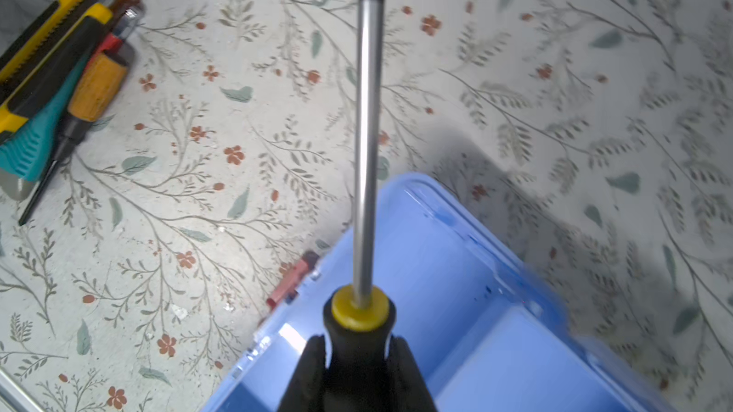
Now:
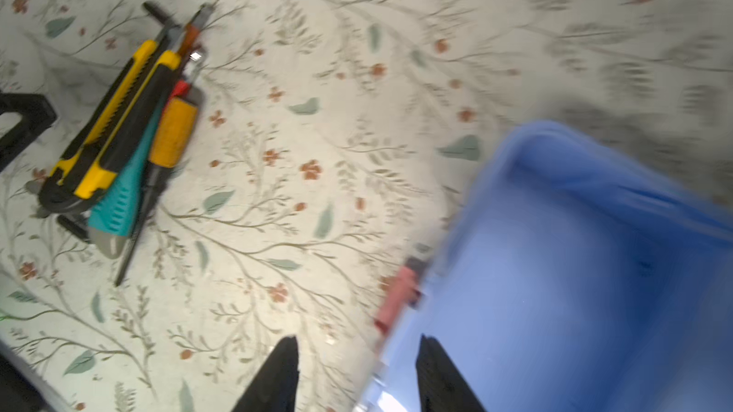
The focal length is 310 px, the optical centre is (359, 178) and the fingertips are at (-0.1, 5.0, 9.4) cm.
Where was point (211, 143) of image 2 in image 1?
[138, 106]
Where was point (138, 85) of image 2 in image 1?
[60, 33]
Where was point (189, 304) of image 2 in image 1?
[96, 254]
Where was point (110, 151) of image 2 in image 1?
[21, 97]
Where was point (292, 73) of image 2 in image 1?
[231, 56]
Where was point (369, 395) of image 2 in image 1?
[241, 362]
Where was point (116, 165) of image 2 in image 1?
[28, 111]
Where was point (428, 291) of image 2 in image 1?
[302, 292]
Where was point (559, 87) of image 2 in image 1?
[463, 133]
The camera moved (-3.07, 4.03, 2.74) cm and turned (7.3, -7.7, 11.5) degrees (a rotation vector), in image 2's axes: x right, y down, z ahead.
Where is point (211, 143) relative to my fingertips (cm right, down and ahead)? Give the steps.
In image 1: (138, 106)
Lens distortion: small
With the camera's turn undone = (138, 106) rotated by (-7.3, 7.7, -11.5) degrees = (193, 188)
Parallax in y = 188 - 143 = 45 px
Pixels from centre = 188 - 178 = 10 px
Depth = (focal length * move down - pixels from centre * move ahead) / parallax = (310 * 4.03 - 10 * 2.74) / 45 = (1249.3 - 27.4) / 45 = 1221.9 / 45 = 27.2 cm
Right of the camera ~ -12.9 cm
Down from the camera ~ -2.9 cm
Offset = (right, down, depth) - fingertips = (-12.9, -2.9, 27.2) - (-0.1, 5.0, 9.4) = (-12.8, -7.9, 17.8) cm
If I closed now, would that point be between the fingertips? no
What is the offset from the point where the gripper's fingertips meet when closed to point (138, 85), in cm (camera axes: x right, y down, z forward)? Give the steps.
In image 1: (60, 33)
Lens distortion: small
With the camera's turn undone = (60, 33) rotated by (-7.3, 7.7, -11.5) degrees = (125, 140)
Parallax in y = 140 - 85 = 55 px
Pixels from centre = 140 - 178 = -38 px
Depth = (focal length * move down - pixels from centre * move ahead) / parallax = (310 * 4.03 - (-38) * 2.74) / 55 = (1249.3 - (-104.12)) / 55 = 1353.42 / 55 = 24.6 cm
Right of the camera ~ -17.6 cm
Down from the camera ~ -6.9 cm
Offset = (right, down, depth) - fingertips = (-17.6, -6.9, 24.6) - (-0.1, 5.0, 9.4) = (-17.5, -11.9, 15.2) cm
If I closed now, would that point be between the fingertips? no
